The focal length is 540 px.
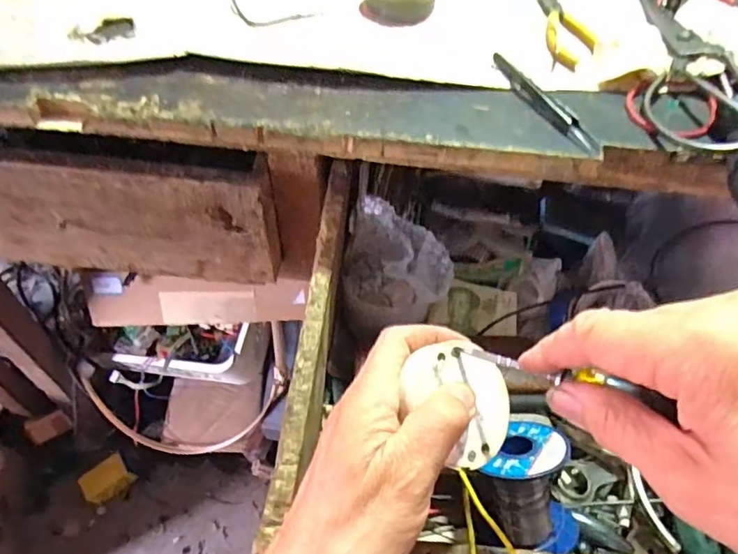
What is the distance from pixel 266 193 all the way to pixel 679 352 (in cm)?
35.8

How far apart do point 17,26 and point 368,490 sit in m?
0.407

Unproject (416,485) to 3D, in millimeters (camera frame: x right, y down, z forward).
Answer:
(20, 89, 232)

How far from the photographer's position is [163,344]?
2.760 feet

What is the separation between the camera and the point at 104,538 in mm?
966

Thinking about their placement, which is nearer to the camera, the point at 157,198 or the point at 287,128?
the point at 287,128

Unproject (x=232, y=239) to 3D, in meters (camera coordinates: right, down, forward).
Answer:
(-0.118, -0.032, 0.469)

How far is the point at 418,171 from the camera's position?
0.489 m

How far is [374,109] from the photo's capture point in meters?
0.358

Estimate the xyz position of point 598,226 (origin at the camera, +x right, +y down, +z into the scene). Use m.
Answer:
(0.212, -0.047, 0.504)

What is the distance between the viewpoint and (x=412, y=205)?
1.585ft

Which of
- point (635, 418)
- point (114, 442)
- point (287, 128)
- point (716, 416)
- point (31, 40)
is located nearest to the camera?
point (716, 416)

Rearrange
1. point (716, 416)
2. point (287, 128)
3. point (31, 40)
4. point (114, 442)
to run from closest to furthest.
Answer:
point (716, 416), point (287, 128), point (31, 40), point (114, 442)

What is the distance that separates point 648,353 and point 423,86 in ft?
0.839

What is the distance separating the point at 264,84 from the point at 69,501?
95.3cm

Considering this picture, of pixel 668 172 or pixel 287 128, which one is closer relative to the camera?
pixel 287 128

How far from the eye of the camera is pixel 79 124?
0.362 metres

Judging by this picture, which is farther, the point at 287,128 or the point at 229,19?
the point at 229,19

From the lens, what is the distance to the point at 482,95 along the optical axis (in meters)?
0.374

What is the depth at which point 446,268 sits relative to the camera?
0.412 metres

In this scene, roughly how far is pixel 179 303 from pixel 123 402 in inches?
11.61

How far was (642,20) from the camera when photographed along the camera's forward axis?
41.1 cm

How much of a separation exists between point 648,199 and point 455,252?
7.42 inches
